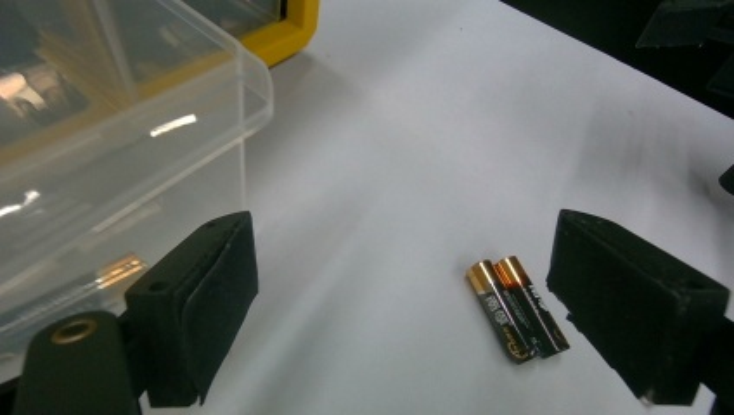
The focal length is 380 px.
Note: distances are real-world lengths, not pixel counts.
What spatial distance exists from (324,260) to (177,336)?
0.122 metres

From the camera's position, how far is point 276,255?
0.179 meters

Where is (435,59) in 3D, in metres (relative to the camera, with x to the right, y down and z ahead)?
(0.055, -0.121, 0.306)

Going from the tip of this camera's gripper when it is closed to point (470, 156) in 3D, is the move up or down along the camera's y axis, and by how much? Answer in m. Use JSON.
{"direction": "up", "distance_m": 0.041}

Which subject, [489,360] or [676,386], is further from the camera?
[489,360]

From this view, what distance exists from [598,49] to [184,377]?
0.464m

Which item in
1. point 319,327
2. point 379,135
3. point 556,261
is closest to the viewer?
point 556,261

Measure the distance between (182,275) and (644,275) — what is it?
0.272 feet

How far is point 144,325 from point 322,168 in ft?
0.525

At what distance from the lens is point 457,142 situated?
0.254m

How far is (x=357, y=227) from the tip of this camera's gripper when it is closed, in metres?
0.086

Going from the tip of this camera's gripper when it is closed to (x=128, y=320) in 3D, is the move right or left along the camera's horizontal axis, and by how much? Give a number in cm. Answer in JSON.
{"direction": "left", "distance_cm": 4.9}

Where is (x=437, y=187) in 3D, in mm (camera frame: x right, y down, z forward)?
(42, -12, 227)

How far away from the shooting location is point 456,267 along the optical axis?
0.649ft

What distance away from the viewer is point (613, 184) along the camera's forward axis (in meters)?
0.266

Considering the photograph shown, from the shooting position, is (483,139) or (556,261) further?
(483,139)

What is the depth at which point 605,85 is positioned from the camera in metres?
0.342

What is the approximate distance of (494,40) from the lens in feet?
1.134

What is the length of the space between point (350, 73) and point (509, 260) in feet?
0.560

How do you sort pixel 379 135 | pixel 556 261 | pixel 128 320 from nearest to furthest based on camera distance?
pixel 128 320 < pixel 556 261 < pixel 379 135

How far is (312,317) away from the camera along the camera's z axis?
0.166m

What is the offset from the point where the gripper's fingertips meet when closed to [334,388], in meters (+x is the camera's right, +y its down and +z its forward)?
(-0.023, 0.066, 0.039)

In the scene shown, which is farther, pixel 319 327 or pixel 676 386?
pixel 319 327

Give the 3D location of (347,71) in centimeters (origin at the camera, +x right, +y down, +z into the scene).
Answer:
(-1.5, -9.9, 27.2)

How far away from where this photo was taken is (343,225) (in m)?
0.197

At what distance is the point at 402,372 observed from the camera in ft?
0.530

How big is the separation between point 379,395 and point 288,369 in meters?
0.039
